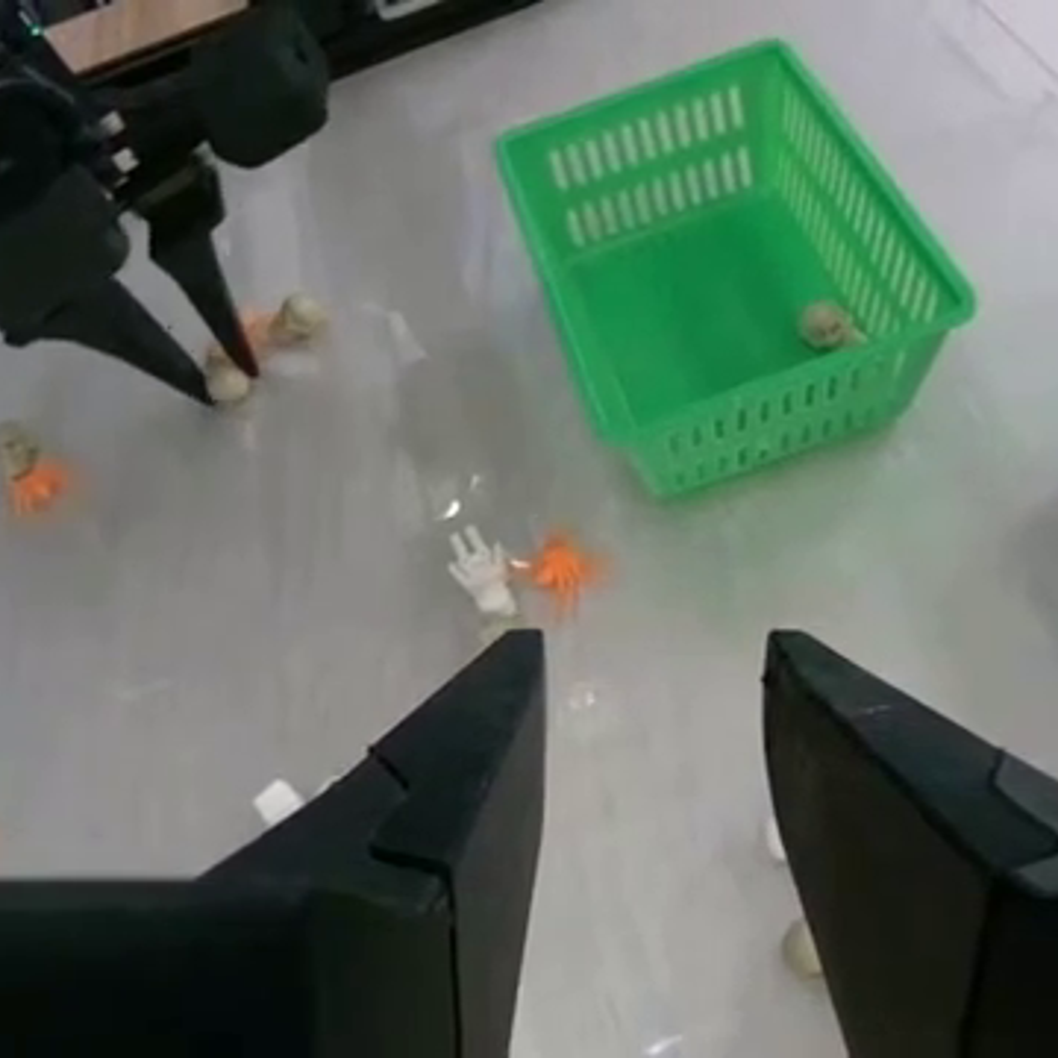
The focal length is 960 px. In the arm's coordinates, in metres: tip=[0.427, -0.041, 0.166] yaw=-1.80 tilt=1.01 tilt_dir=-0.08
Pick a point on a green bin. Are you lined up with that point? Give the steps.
Green bin: pixel (712, 207)
Spot straight below the gripper: (782, 975)
Error right in the image ≈ 0.008 m, after correcting for the viewing angle (in raw pixels, the point is left of the landing spot)
Error up in the image ≈ 0.278 m
Image right, in the arm's axes = (cos(yaw), sin(yaw)) = (cos(-1.80), sin(-1.80)) = (-0.227, -0.974)
Image up, in the arm's axes = (-sin(yaw), cos(yaw)) = (0.974, -0.227)
Move = error right × image right + error up × image up = 0.008 × (-0.227, -0.974) + 0.278 × (0.974, -0.227) = (0.269, -0.071) m
Goal = tip + move = (0.427, -0.041) + (0.269, -0.071) = (0.696, -0.112) m
Length of the move = √(0.269² + (-0.071)²) = 0.278 m
Lined up (within 0.02 m)? 0.278 ≥ 0.02, so no
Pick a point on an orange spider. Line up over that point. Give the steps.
Orange spider: pixel (562, 571)
Spot straight below the gripper: (782, 975)
Error right in the image ≈ -0.055 m
Error up in the image ≈ 0.123 m
Image right, in the arm's axes = (cos(yaw), sin(yaw)) = (cos(-1.80), sin(-1.80)) = (-0.227, -0.974)
Image up, in the arm's axes = (-sin(yaw), cos(yaw)) = (0.974, -0.227)
Move = error right × image right + error up × image up = -0.055 × (-0.227, -0.974) + 0.123 × (0.974, -0.227) = (0.132, 0.026) m
Goal = tip + move = (0.427, -0.041) + (0.132, 0.026) = (0.559, -0.015) m
Length of the move = √(0.132² + 0.026²) = 0.135 m
Lined up already (within 0.02 m)? 0.135 ≥ 0.02, so no
